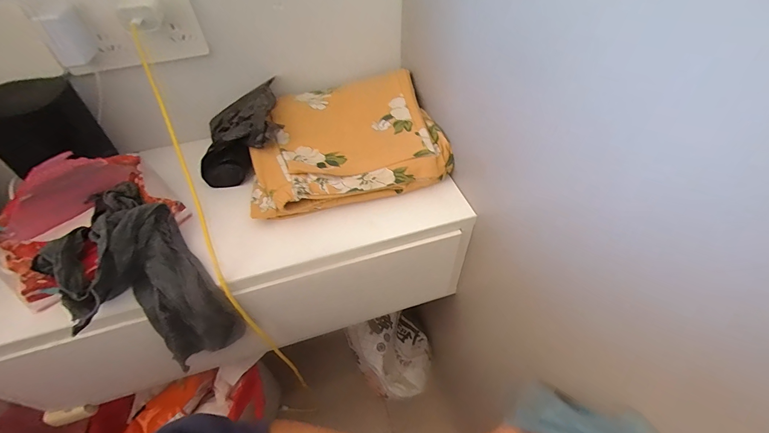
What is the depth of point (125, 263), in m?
0.324
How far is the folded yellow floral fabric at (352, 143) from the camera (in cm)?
47.2
